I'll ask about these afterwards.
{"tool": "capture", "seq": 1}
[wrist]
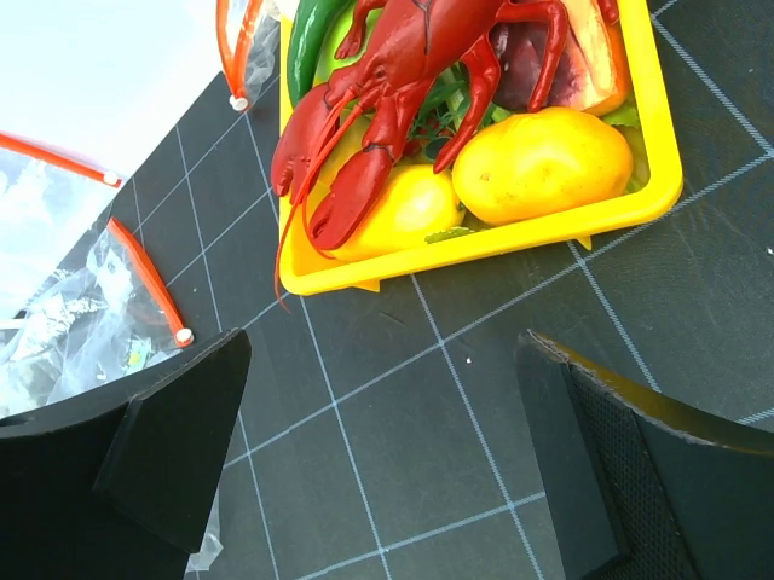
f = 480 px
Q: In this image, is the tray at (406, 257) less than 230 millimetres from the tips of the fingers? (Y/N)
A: Y.
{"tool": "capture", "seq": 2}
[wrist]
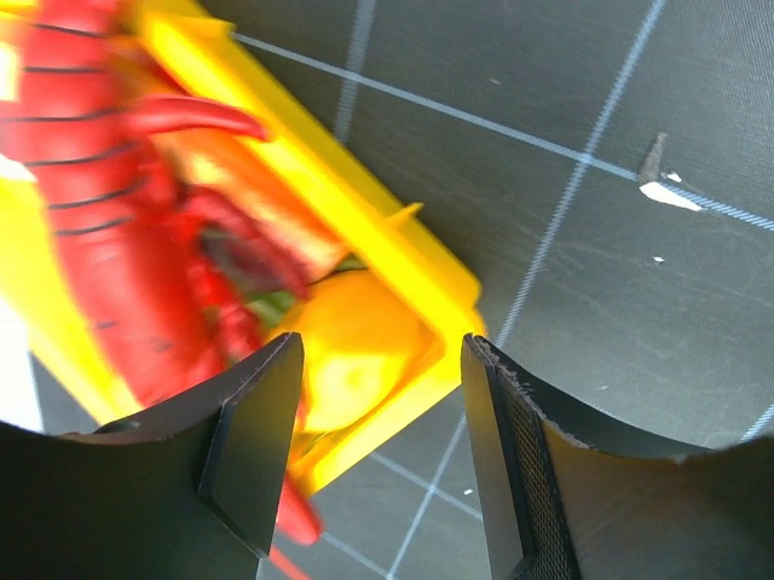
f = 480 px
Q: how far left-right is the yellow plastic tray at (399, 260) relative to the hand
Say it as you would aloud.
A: Seven millimetres to the right.
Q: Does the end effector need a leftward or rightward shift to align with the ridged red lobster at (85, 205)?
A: Left.
